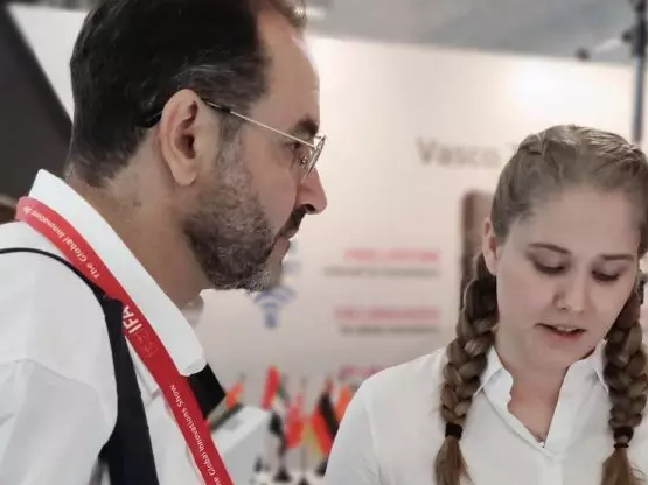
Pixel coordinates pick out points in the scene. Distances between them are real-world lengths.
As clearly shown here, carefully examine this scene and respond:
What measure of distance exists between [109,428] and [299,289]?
2017 mm

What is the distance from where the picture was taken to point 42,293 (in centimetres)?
69

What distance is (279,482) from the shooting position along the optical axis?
214cm

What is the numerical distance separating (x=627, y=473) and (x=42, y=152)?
176 centimetres

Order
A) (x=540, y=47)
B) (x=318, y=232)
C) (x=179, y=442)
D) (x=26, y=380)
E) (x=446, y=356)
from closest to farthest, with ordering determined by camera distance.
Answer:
(x=26, y=380), (x=179, y=442), (x=446, y=356), (x=318, y=232), (x=540, y=47)

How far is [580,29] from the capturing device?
193 inches

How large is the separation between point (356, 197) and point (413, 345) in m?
0.84

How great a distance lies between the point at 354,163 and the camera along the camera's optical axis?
227cm

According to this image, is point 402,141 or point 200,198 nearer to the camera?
point 200,198

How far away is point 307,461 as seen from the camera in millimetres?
1910

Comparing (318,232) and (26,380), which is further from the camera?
(318,232)

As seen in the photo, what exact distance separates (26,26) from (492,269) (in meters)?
1.72

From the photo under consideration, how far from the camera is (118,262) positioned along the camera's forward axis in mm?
816

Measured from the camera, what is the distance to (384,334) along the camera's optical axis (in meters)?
2.29

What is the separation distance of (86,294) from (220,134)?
226mm

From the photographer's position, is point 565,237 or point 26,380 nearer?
point 26,380

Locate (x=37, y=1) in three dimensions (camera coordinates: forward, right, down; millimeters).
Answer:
(7418, -2423, -2042)

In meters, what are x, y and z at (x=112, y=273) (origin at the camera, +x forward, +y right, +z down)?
(0.81, -0.19, 0.03)

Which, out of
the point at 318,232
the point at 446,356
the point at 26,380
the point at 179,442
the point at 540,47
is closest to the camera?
the point at 26,380

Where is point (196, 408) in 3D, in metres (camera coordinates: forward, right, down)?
(0.81, -0.12, 0.15)

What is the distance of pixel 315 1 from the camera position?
18.9ft

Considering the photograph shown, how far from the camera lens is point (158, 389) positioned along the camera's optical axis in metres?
0.78

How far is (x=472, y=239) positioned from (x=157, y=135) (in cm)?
98
